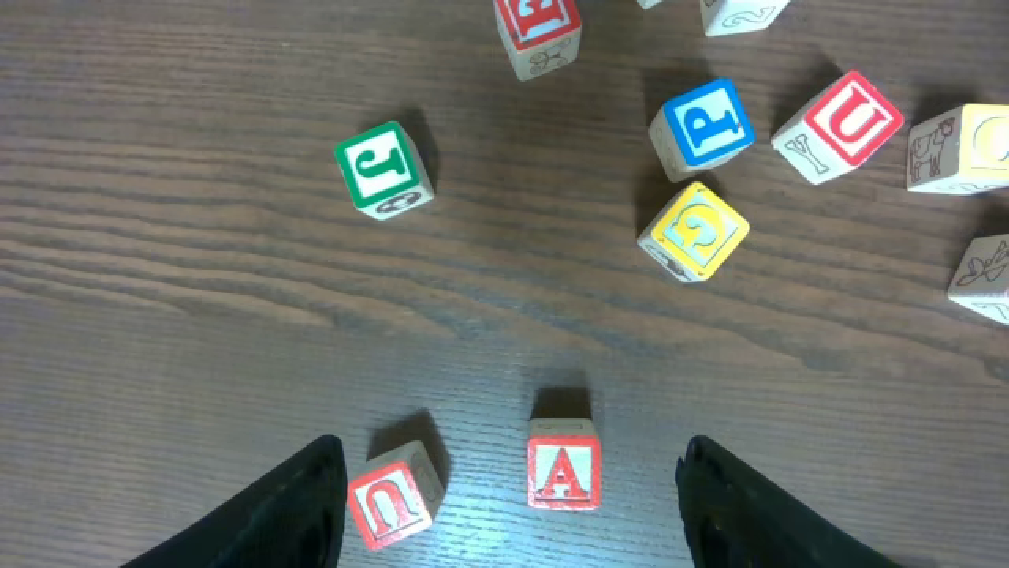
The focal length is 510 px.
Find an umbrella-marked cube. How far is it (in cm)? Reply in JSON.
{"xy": [957, 144], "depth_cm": 20.3}
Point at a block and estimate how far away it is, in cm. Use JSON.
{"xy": [398, 494], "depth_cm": 21.1}
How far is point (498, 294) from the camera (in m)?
0.241
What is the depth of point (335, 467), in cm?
9.3
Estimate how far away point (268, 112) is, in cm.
24.9
